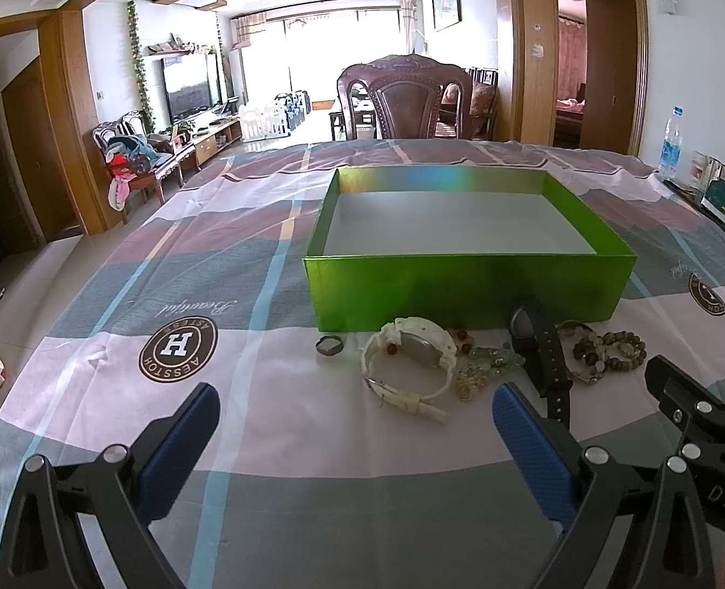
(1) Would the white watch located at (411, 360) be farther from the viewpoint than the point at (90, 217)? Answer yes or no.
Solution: No.
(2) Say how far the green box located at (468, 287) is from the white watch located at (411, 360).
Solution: 6.8 cm.
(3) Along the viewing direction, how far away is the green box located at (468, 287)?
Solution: 23.5 cm.
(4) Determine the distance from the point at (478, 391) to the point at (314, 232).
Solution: 17.2 cm.
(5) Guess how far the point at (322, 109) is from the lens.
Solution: 502.2 cm.
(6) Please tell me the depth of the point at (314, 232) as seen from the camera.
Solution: 25.9 cm.
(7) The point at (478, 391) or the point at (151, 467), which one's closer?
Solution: The point at (151, 467).
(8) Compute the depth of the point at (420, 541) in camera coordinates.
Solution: 14.2 cm.
